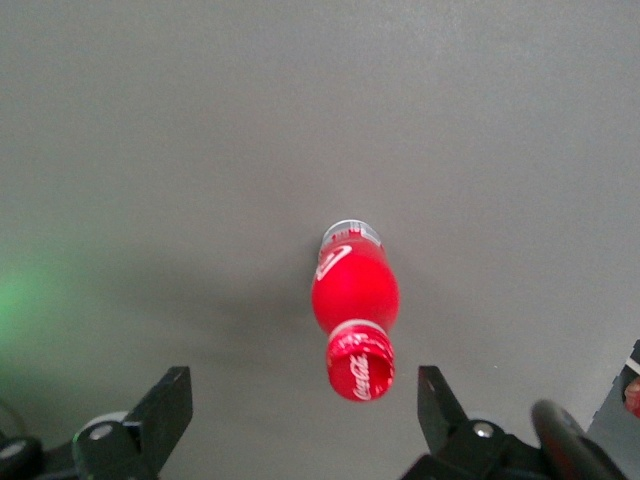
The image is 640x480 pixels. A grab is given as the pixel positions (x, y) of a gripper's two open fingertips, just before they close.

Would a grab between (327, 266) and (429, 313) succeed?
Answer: No

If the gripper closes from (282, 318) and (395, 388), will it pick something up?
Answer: Yes

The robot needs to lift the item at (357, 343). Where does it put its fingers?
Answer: [[305, 342], [408, 328]]

